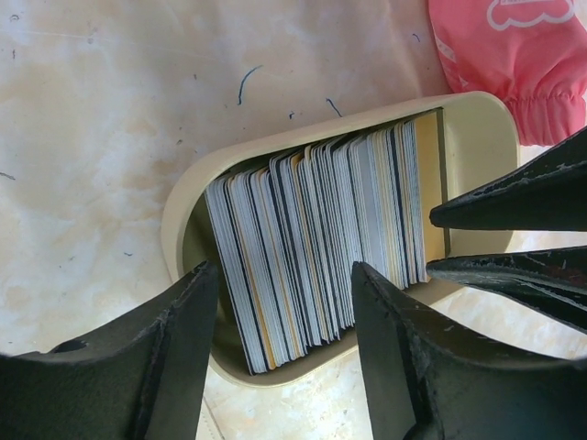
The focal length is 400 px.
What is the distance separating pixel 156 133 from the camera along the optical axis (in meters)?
0.167

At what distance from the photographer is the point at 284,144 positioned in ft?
0.485

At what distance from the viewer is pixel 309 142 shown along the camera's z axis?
0.535 ft

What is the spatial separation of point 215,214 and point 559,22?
0.537 ft

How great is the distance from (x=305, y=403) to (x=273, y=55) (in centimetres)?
19.4

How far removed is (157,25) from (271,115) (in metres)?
0.062

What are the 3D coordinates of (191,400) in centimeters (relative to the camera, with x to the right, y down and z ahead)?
(-2.8, 4.9, 10.6)

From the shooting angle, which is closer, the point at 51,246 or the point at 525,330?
the point at 51,246

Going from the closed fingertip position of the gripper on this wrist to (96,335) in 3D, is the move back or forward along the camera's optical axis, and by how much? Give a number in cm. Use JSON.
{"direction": "back", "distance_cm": 7.0}

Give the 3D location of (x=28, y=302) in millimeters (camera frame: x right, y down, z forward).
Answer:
(-107, 33, 155)

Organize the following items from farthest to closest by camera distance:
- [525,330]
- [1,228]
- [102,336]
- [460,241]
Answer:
1. [525,330]
2. [460,241]
3. [1,228]
4. [102,336]

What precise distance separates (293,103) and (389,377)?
139 millimetres

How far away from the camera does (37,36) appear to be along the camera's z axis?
0.462 ft

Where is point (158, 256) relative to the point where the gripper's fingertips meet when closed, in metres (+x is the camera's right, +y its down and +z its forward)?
(-0.057, -0.003, 0.028)

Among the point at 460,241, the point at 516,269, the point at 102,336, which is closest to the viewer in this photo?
the point at 102,336

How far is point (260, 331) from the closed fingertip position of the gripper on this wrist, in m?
0.032

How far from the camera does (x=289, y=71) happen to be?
19.1 cm

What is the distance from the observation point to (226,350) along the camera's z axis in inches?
6.18

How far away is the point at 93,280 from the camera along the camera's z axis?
0.543 feet

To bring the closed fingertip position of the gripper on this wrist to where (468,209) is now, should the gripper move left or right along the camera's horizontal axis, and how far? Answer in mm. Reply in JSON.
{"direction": "right", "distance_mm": 71}

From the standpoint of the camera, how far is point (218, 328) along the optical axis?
155 millimetres

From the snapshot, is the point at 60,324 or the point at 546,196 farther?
the point at 60,324

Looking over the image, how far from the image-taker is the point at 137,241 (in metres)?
0.172

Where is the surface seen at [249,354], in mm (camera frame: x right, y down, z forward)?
(-18, 56, 163)

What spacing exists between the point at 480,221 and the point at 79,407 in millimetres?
148

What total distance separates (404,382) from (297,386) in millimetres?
158

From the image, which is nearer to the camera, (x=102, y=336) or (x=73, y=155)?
(x=102, y=336)
